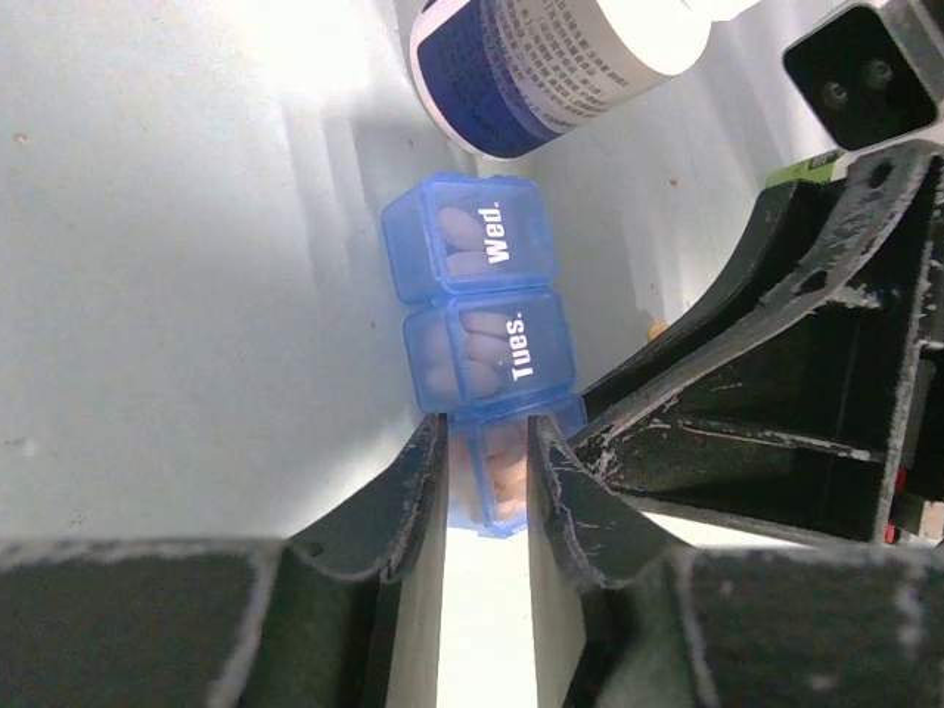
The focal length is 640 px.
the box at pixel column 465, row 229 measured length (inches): 1.6
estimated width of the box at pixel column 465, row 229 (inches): 1.1
